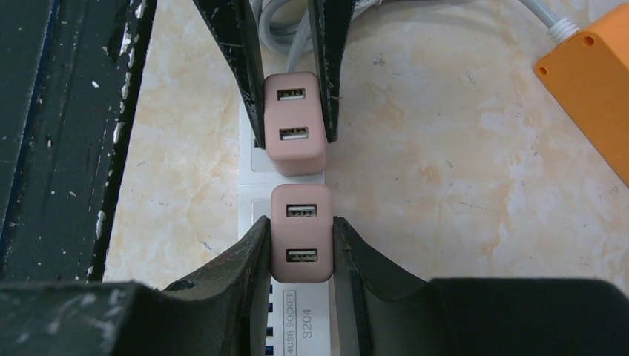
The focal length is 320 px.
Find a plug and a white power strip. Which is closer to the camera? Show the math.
Plug: pixel (302, 219), depth: about 12.8 cm
White power strip: pixel (297, 325), depth: about 17.1 cm
Depths: 12.8 < 17.1
Closer: plug
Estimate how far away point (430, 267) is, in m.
0.207
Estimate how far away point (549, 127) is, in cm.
21.4
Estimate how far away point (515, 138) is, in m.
0.214
